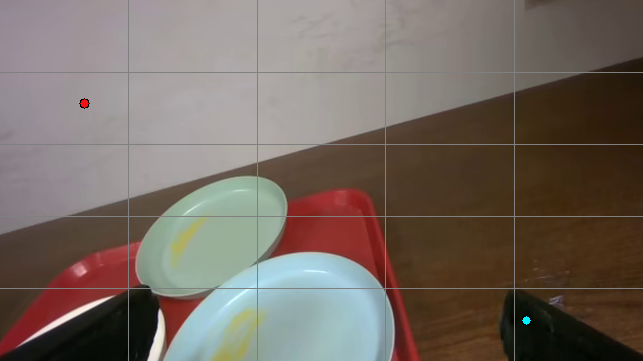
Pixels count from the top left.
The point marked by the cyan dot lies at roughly 83 millimetres from the camera.
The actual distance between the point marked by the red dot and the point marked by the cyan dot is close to 684 millimetres.
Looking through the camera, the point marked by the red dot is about 587 millimetres away.
